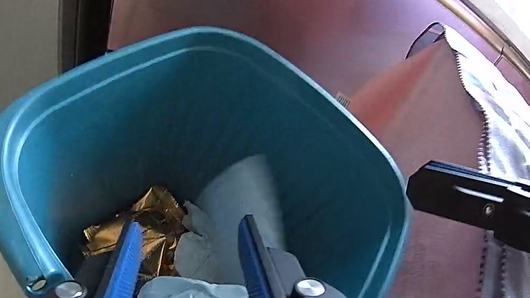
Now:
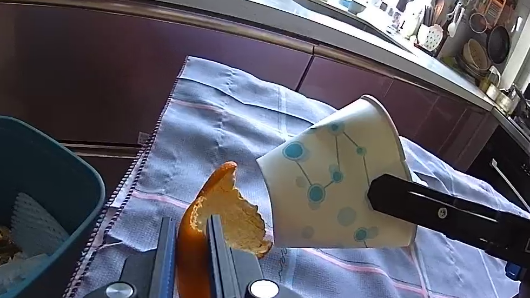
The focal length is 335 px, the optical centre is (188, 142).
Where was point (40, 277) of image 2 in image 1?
out of view
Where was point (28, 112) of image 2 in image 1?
hidden
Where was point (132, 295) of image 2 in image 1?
on the gripper
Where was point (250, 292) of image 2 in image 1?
on the gripper
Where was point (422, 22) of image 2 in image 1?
out of view
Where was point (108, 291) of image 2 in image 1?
on the gripper
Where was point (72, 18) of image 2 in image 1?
out of view
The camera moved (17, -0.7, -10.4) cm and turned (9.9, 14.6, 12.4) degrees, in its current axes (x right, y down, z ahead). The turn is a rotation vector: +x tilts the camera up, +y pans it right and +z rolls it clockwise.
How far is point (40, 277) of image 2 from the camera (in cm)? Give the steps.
In image 1: out of view, so can't triangulate
Depth by eye ≈ 22.2 cm
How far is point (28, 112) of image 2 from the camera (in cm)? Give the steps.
In image 1: hidden, so can't triangulate
Depth by eye ≈ 60.7 cm
